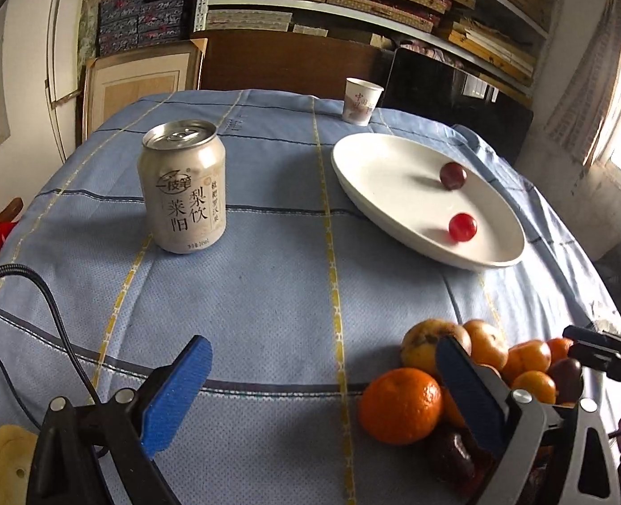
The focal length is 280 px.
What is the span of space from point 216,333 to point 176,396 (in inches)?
3.74

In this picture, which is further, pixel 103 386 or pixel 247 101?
pixel 247 101

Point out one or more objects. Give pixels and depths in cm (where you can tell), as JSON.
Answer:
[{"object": "big orange", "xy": [400, 406], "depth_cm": 11.8}, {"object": "white plate", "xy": [393, 182], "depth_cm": 33.5}, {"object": "black cable", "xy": [39, 280]}, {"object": "paper cup", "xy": [361, 102], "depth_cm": 46.1}, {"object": "dark plum", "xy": [453, 176], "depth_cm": 34.1}, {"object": "small red fruit", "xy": [463, 227], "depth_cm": 25.7}]

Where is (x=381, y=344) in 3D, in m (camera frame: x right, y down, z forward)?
(0.050, 0.064, 0.182)

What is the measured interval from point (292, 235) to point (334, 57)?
4.044 feet

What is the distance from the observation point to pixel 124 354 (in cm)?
14.2

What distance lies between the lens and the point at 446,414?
0.12 metres

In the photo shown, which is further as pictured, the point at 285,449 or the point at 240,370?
the point at 240,370

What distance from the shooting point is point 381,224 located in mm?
238

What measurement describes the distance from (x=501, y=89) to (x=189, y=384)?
6.026 feet

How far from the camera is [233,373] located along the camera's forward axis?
0.498 ft

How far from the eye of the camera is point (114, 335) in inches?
5.83

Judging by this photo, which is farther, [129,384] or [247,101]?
[247,101]

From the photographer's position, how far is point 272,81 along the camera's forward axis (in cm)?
112.1

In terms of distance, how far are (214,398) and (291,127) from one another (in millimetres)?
410

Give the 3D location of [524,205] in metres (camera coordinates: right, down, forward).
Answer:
(0.423, -0.100, 0.421)

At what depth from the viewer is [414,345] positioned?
157mm

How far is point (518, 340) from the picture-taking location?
20.1 cm
